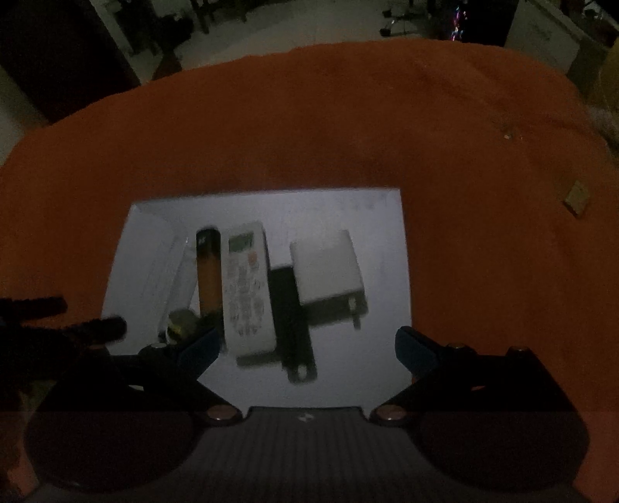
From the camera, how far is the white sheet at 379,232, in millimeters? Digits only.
283
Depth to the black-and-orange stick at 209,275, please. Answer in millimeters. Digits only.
269
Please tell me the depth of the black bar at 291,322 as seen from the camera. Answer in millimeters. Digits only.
246
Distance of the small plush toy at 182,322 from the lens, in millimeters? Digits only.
245
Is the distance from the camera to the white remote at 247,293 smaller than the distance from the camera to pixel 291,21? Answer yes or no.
Yes.
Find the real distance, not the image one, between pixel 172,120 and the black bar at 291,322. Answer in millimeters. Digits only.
455
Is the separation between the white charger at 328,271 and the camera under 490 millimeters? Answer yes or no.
Yes.
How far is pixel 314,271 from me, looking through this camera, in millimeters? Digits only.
247
